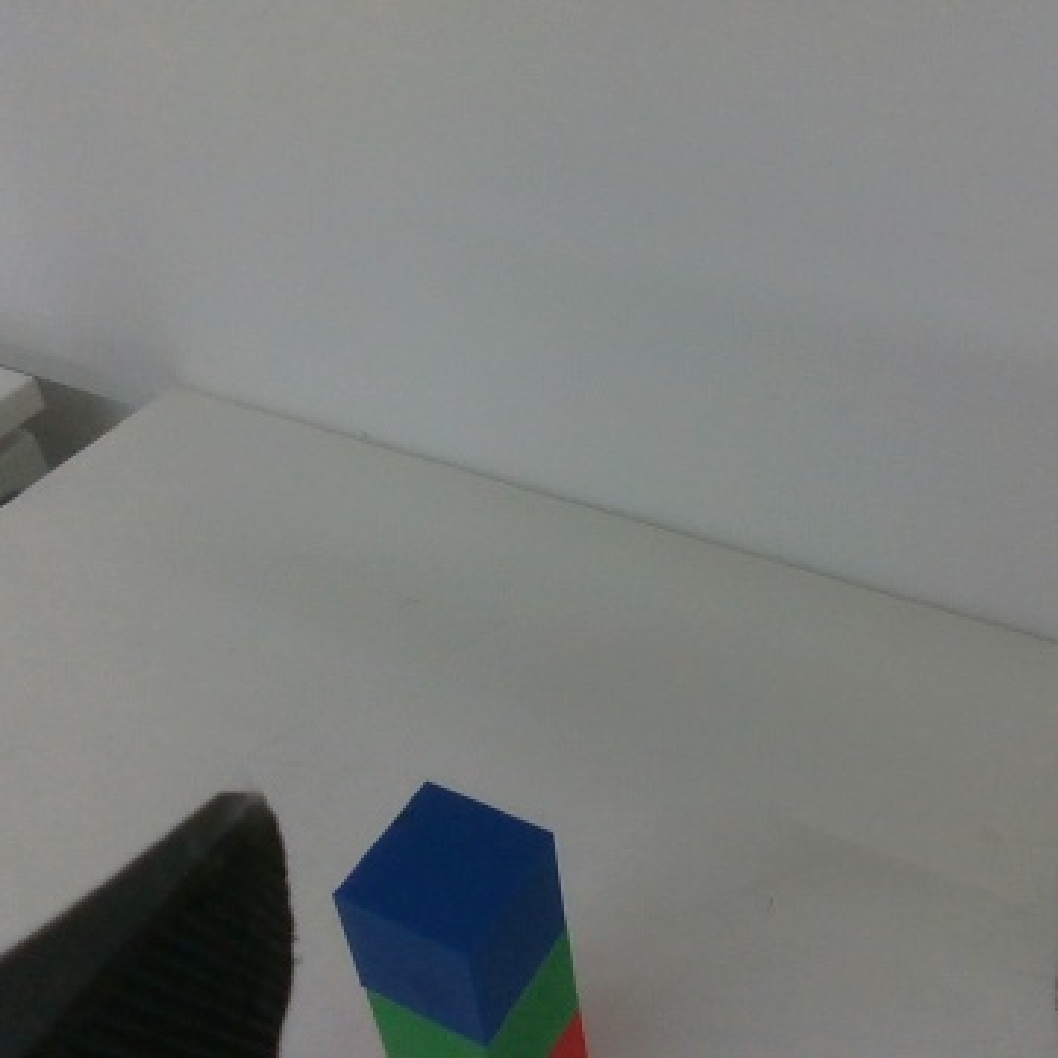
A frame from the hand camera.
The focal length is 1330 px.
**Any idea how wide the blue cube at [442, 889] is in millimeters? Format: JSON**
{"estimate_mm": 63}

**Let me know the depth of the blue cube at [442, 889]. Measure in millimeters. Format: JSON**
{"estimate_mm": 389}

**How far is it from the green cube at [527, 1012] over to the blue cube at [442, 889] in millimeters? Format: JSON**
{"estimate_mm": 58}

